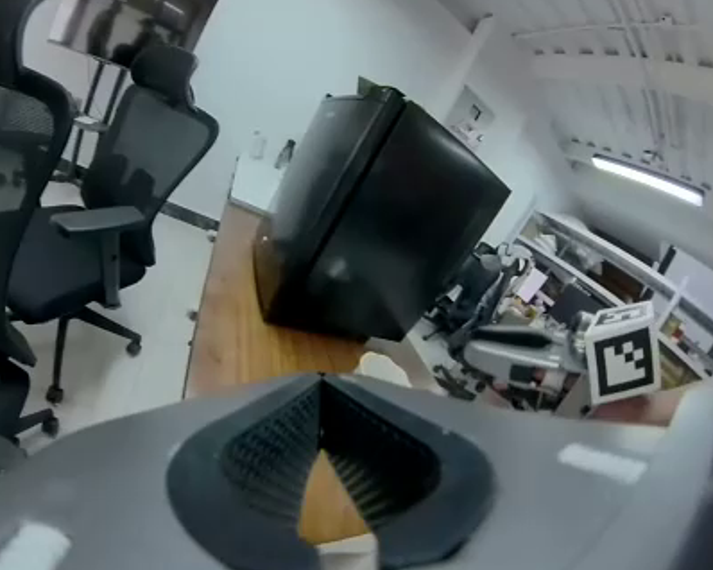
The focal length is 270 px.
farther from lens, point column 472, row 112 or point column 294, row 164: Point column 472, row 112
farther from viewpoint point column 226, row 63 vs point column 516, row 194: Point column 516, row 194
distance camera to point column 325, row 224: 0.44 meters
